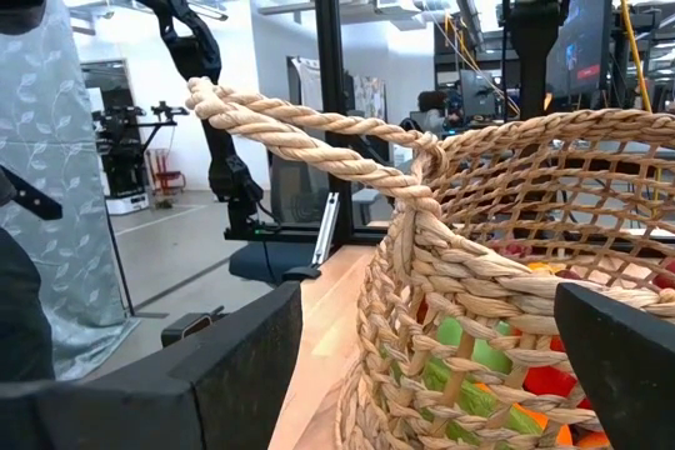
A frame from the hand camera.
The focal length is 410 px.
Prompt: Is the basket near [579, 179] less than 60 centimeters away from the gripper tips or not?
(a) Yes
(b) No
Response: (a)

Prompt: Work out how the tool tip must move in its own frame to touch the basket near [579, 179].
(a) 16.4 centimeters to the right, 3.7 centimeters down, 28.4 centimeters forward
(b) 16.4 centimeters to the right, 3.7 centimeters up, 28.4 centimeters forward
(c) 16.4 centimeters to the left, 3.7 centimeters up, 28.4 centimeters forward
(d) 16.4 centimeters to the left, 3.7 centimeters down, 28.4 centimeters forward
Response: (a)

